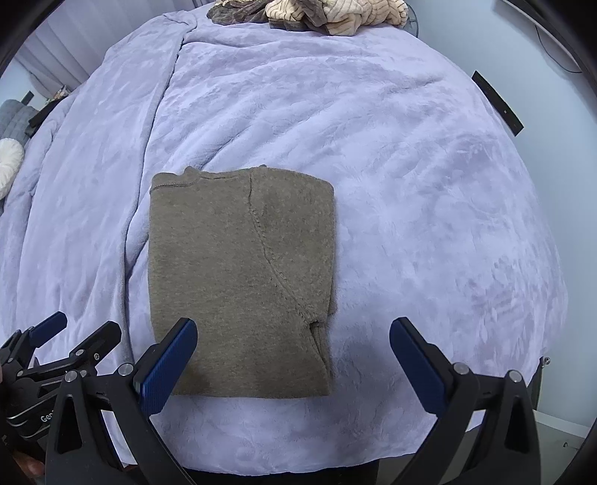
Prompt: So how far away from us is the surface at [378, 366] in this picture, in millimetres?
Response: 206mm

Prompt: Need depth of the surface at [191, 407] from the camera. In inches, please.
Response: 8.3in

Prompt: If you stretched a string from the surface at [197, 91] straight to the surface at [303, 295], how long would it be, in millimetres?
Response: 428mm

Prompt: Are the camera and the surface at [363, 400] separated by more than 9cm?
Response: yes

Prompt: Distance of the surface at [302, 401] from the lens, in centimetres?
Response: 20.3cm

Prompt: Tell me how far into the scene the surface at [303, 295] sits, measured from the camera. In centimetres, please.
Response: 20.1cm

